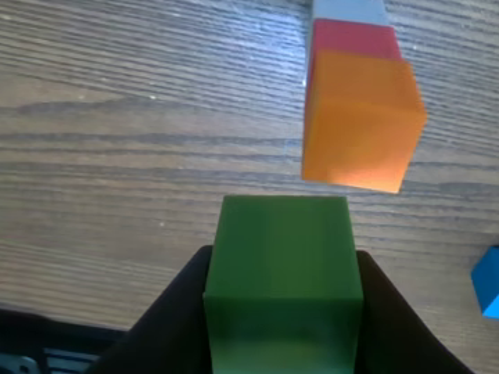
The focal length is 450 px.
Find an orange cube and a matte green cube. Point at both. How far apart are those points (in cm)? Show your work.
Orange cube: pixel (363, 108), depth ≈ 10.8 cm
Matte green cube: pixel (284, 290), depth ≈ 8.1 cm
Gap in the image plane ≈ 3.9 cm
Depth gap = 10.8 - 8.1 = 2.7 cm
Total distance = sqrt(gap in the image plane^2 + depth gap^2) = sqrt(3.9^2 + 2.7^2) = 4.7 cm
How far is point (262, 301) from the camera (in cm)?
8.0
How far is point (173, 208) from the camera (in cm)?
24.2
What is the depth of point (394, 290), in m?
0.08
